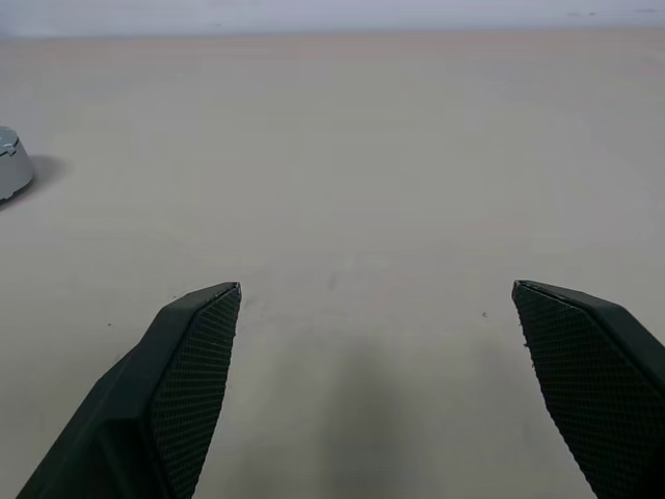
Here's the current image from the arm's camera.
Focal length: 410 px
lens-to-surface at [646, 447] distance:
0.06 meters
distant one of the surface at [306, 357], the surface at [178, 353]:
The surface at [306, 357]
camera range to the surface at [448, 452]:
0.11 meters
